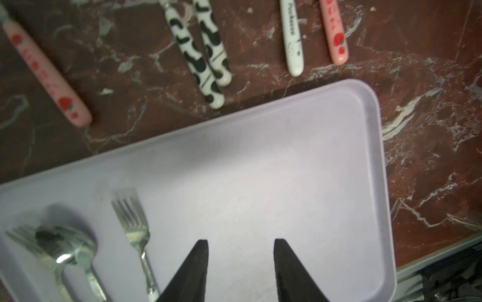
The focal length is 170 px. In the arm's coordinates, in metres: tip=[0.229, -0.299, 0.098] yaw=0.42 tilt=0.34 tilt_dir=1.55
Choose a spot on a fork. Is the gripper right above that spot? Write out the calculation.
Fork: at (133, 224)
Going straight down, the gripper lands at: (228, 189)
Gap right in the image ≈ -0.094 m
Gap up in the image ≈ -0.030 m
Image right, in the arm's axes = (cos(yaw), sin(yaw)) = (cos(0.42), sin(0.42)) = (0.913, 0.408)
Image up, in the arm's axes = (-sin(yaw), cos(yaw)) = (-0.408, 0.913)
Move = gap right × image right + gap up × image up = -0.094 × (0.913, 0.408) + (-0.030) × (-0.408, 0.913) = (-0.074, -0.066) m
New position = tip + move = (0.229, -0.299) + (-0.074, -0.066) = (0.155, -0.365) m
Distance to move = √((-0.074)² + (-0.066)²) = 0.099 m
Lined up (within 0.02 m)? 0.099 ≥ 0.02, so no
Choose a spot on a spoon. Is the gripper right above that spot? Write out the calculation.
Spoon: at (65, 248)
Going straight down, the gripper lands at: (228, 189)
Gap right in the image ≈ -0.144 m
Gap up in the image ≈ -0.038 m
Image right, in the arm's axes = (cos(yaw), sin(yaw)) = (cos(0.42), sin(0.42)) = (0.913, 0.408)
Image up, in the arm's axes = (-sin(yaw), cos(yaw)) = (-0.408, 0.913)
Move = gap right × image right + gap up × image up = -0.144 × (0.913, 0.408) + (-0.038) × (-0.408, 0.913) = (-0.116, -0.093) m
New position = tip + move = (0.229, -0.299) + (-0.116, -0.093) = (0.113, -0.392) m
Distance to move = √((-0.116)² + (-0.093)²) = 0.149 m
Lined up (within 0.02 m)? 0.149 ≥ 0.02, so no
